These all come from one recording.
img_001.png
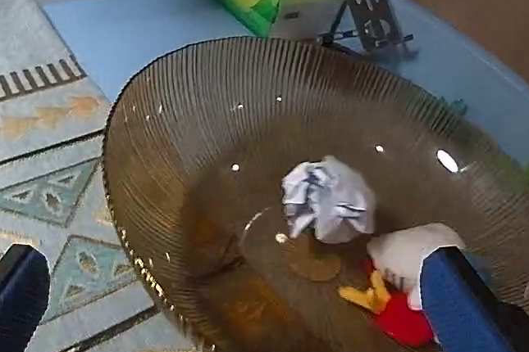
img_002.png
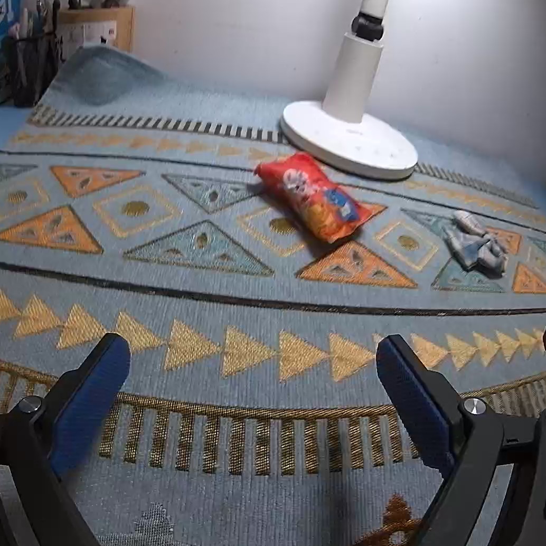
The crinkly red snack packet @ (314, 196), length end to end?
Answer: Approximately 2.8 inches.
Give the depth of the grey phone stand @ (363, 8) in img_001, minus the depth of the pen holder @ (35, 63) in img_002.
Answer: 5.7 inches.
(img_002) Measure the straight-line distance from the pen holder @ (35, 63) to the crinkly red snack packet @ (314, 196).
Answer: Approximately 14.2 inches.
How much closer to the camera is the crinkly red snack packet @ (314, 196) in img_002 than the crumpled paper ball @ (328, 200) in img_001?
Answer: 2.5 inches.
